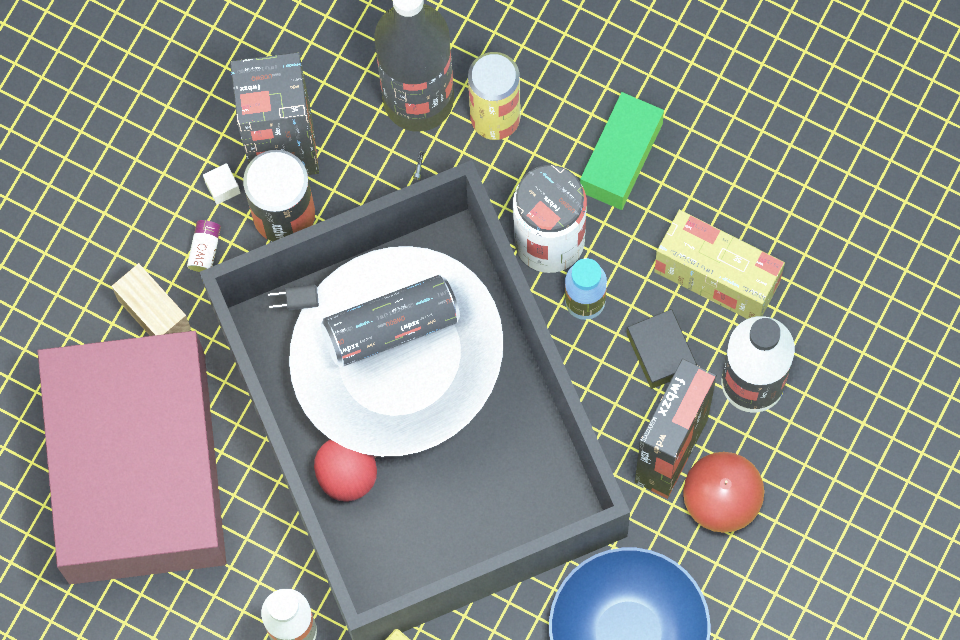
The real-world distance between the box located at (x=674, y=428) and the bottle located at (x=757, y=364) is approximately 0.4 feet.
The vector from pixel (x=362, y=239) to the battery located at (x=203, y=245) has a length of 0.6 feet.
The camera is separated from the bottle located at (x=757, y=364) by 10.8 feet.
